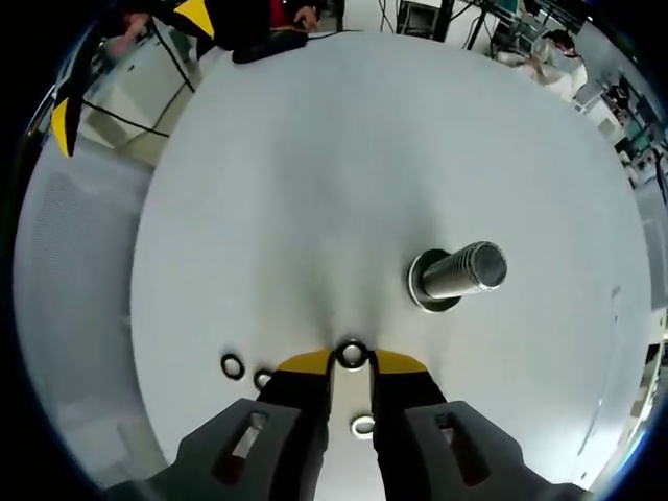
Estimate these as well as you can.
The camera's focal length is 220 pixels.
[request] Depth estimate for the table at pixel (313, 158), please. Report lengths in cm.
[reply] approximately 15.2 centimeters
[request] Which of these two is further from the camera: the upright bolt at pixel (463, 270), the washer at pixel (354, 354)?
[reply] the washer
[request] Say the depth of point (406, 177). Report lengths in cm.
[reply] approximately 14.8 centimeters
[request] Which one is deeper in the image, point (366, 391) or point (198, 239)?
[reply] point (198, 239)
